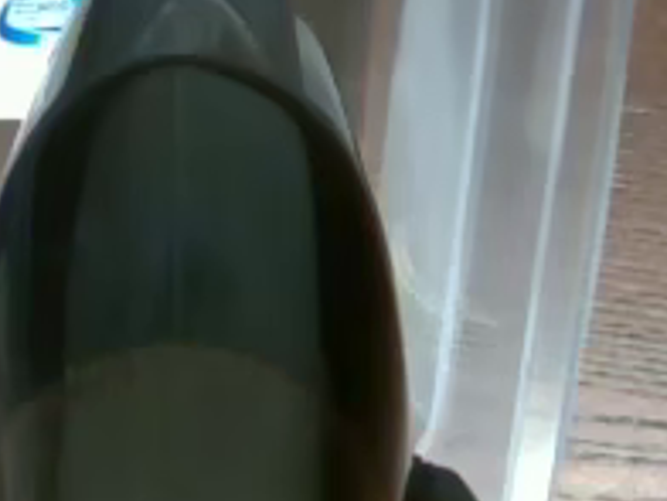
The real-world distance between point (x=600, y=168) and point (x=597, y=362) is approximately 5 cm.
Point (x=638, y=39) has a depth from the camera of 25 cm.
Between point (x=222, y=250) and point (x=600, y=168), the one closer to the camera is point (x=222, y=250).
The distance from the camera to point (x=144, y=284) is 8 cm.
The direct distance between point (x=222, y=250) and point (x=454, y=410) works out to 19 cm.
